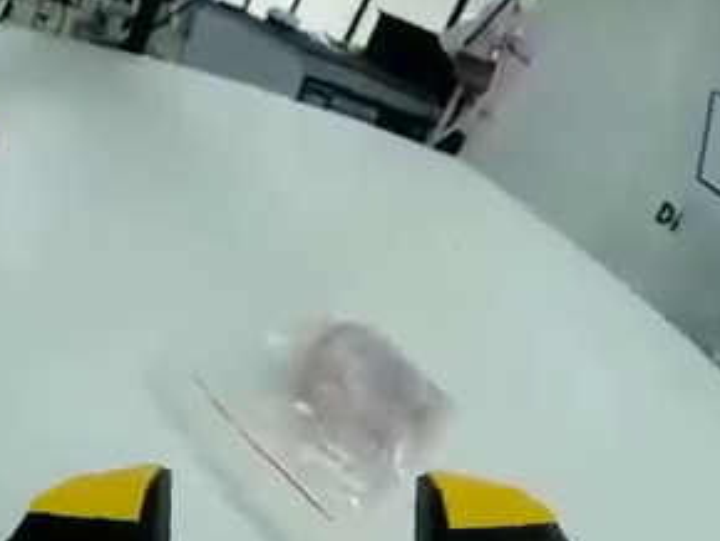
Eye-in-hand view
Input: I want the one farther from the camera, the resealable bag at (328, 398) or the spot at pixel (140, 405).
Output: The resealable bag at (328, 398).
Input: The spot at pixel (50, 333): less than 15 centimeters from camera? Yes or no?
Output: No.
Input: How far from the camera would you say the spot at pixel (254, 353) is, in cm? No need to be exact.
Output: About 25 centimeters.
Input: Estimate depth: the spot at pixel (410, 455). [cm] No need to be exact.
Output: About 23 centimeters.
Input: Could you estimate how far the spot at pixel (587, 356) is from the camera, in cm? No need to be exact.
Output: About 48 centimeters.
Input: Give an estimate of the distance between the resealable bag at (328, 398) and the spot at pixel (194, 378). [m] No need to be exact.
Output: About 0.06 meters.
